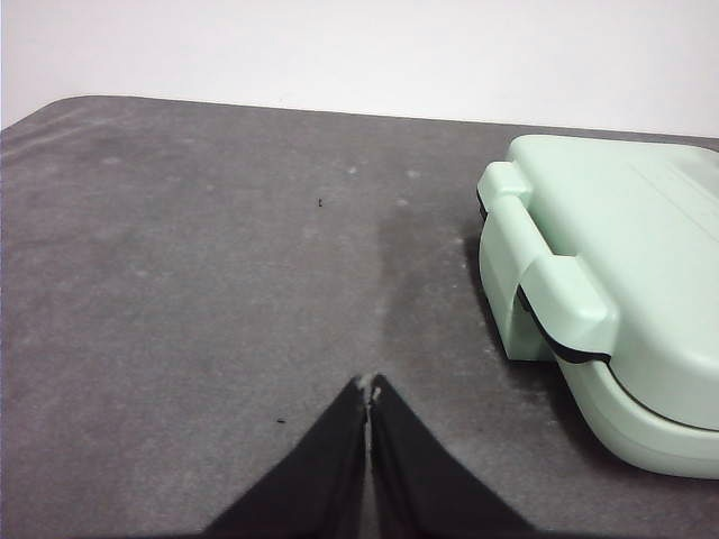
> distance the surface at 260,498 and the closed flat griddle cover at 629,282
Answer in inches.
7.8
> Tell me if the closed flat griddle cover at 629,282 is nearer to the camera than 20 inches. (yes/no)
Yes
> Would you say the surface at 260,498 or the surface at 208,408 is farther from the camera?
surface at 208,408
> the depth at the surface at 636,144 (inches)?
14.9
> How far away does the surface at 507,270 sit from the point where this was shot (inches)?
11.2
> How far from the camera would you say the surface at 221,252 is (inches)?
14.9
